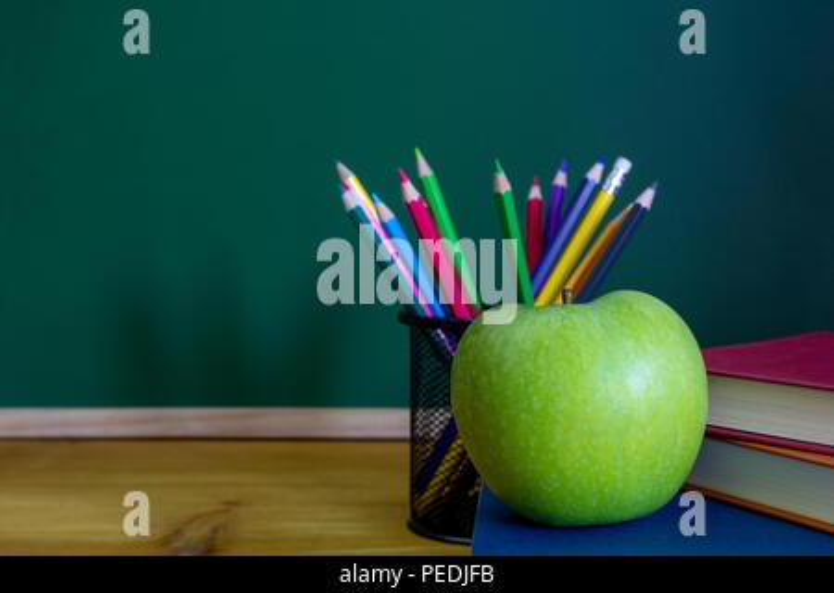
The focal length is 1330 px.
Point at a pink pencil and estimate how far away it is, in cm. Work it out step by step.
Pixel: (438, 252)
Endpoints: (401, 169), (464, 317)
Apparent size = √((464 - 401)² + (317 - 169)²) = 161 px
Physical size ≈ 6.6 cm
Distance from the camera = focal length · physical size / apparent size = 1330 · 6.6 / 161 = 54.5 cm
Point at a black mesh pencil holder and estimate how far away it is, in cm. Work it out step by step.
Pixel: (438, 436)
Endpoints: (427, 317), (447, 540)
Apparent size = √((447 - 427)² + (540 - 317)²) = 224 px
Physical size ≈ 9.3 cm
Distance from the camera = focal length · physical size / apparent size = 1330 · 9.3 / 224 = 55.2 cm
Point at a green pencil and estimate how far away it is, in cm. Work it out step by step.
Pixel: (443, 221)
Endpoints: (416, 149), (479, 310)
Apparent size = √((479 - 416)² + (310 - 149)²) = 173 px
Physical size ≈ 7.2 cm
Distance from the camera = focal length · physical size / apparent size = 1330 · 7.2 / 173 = 55.4 cm
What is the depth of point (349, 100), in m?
0.69
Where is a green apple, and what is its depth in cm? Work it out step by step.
Pixel: (582, 408)
Endpoints: (454, 417), (705, 397)
Apparent size = √((705 - 454)² + (417 - 397)²) = 252 px
Physical size ≈ 8.3 cm
Distance from the camera = focal length · physical size / apparent size = 1330 · 8.3 / 252 = 43.8 cm
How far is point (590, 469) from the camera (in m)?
0.44
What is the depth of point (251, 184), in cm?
69.4
